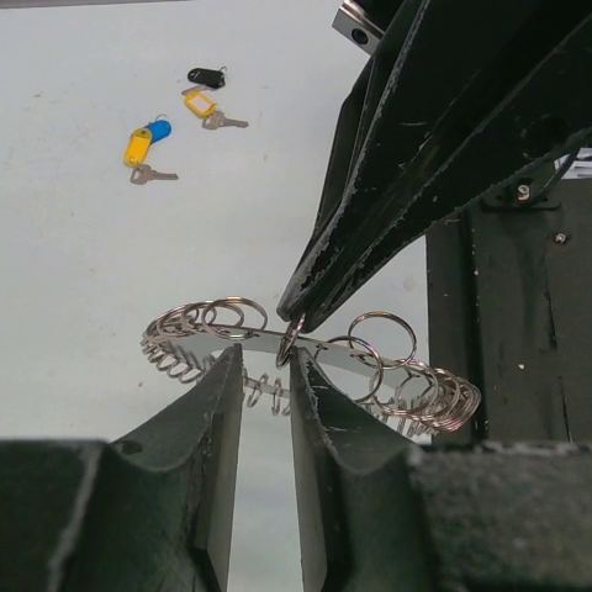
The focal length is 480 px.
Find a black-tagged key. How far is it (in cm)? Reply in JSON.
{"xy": [206, 77], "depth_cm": 57.8}
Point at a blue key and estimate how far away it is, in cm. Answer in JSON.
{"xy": [162, 128], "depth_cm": 54.8}
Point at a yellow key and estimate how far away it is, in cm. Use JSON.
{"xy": [139, 142], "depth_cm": 54.0}
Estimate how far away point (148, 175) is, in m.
0.527
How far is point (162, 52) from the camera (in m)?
0.614
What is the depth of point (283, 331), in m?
0.434
